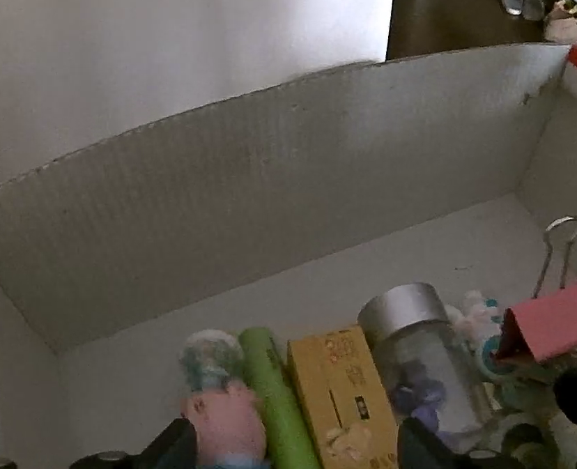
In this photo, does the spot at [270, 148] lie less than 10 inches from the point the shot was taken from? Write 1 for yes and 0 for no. 1
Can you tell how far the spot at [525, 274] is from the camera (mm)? Approximately 262 millimetres.
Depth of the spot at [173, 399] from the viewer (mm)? I'd say 221 millimetres.
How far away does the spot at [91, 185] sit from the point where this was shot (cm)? Maybe 17.5 centimetres.
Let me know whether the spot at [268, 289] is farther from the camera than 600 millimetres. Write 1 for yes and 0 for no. 0
